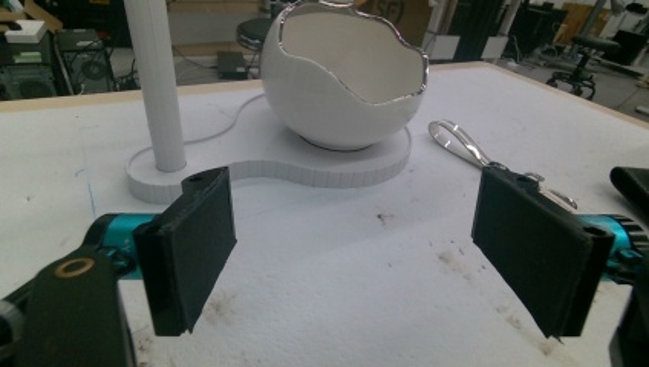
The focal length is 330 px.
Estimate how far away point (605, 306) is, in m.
0.203
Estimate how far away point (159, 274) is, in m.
0.067
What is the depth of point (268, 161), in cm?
25.7
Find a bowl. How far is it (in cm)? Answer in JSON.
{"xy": [323, 101], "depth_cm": 23.1}
